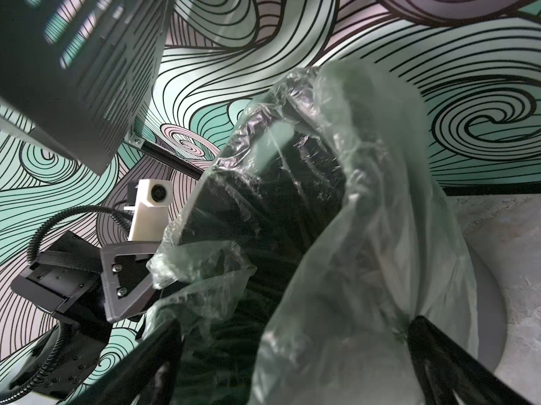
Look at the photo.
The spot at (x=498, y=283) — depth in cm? roughly 20.5cm
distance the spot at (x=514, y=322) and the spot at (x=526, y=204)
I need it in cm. roughly 11.0cm
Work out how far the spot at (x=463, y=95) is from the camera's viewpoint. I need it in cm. roughly 18.5cm
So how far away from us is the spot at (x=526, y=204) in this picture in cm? roughly 21.0cm
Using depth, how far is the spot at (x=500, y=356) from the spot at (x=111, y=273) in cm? roughly 36.4cm
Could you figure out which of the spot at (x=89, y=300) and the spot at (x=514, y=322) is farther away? the spot at (x=89, y=300)
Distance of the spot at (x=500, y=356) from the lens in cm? roughly 18.8cm
